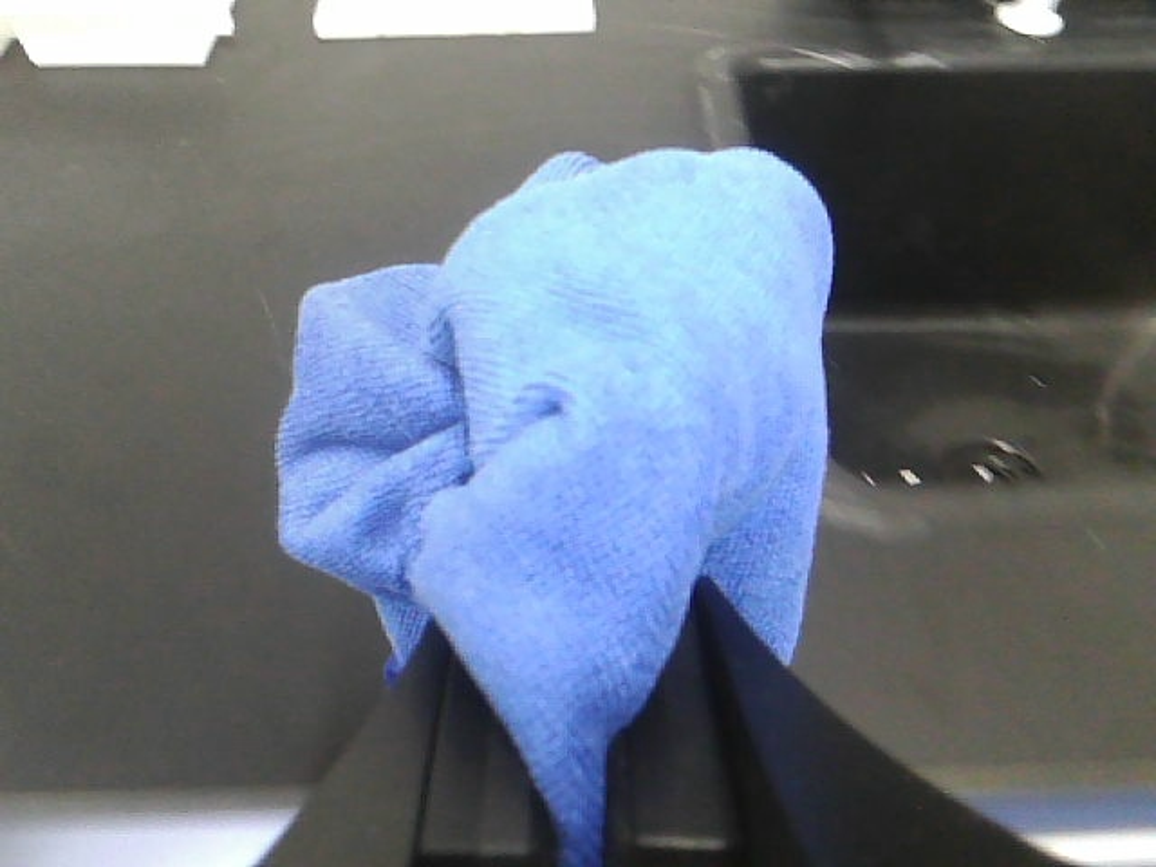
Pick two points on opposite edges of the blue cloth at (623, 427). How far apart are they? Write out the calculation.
True size ≈ 8.7 cm
Edge pixels: (388, 636), (830, 244)
Apparent size = √((830 − 388)² + (636 − 244)²) = 591 px
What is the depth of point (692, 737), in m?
0.09
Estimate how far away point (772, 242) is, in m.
0.12
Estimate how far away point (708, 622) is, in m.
0.10
